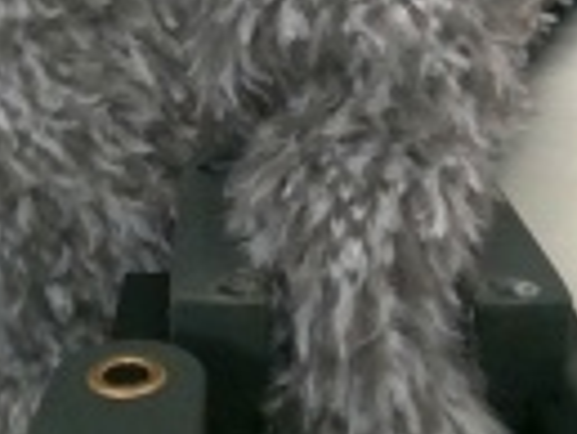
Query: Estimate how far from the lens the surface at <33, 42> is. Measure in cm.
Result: ~9.5 centimeters
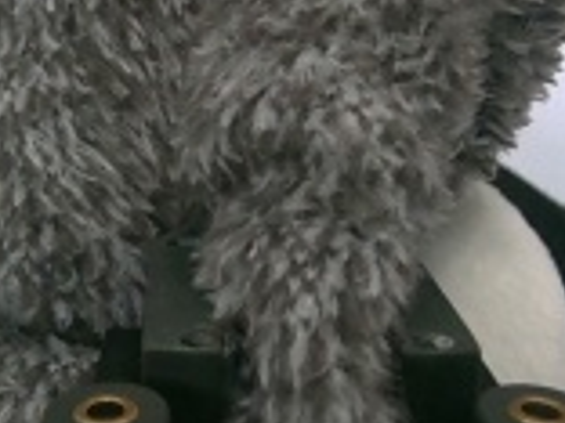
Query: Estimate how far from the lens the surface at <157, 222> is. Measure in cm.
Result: ~9.7 centimeters
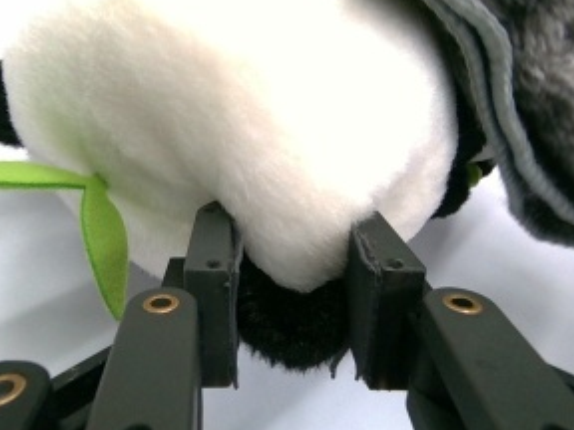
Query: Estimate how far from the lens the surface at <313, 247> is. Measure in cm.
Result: ~8.8 centimeters
